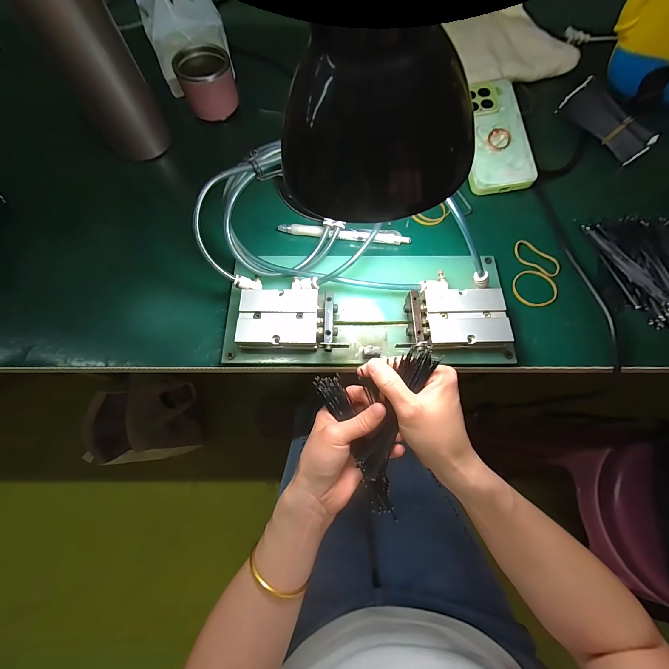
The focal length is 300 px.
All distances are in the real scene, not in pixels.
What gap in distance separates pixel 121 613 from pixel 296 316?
1.410 metres

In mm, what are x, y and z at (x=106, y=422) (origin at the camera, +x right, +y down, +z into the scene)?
(-603, 233, 782)

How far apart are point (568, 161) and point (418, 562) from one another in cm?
55.9

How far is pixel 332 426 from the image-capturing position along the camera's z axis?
0.851ft

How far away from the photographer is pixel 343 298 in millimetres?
301

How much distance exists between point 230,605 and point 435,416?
0.782 feet

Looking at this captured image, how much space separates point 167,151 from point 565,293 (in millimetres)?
519

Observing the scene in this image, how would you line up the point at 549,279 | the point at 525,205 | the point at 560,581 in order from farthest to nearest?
the point at 525,205
the point at 549,279
the point at 560,581

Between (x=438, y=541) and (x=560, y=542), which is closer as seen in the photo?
(x=560, y=542)

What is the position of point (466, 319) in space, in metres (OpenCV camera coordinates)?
(0.123, -0.014, 0.275)

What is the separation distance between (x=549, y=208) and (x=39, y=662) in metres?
1.671

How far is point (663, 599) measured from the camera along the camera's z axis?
1.548ft

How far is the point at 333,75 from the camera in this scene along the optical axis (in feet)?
0.445

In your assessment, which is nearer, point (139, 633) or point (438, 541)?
point (438, 541)

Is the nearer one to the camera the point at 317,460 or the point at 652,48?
the point at 317,460

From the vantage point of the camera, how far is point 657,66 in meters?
0.371

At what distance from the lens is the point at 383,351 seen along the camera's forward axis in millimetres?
285

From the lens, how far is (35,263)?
365 millimetres

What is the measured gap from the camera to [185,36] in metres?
0.369

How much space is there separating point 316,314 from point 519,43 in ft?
1.674

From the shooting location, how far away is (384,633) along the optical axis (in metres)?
0.325

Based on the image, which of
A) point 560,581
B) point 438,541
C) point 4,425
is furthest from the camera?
point 4,425

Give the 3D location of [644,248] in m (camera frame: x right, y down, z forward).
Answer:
(0.334, -0.093, 0.318)
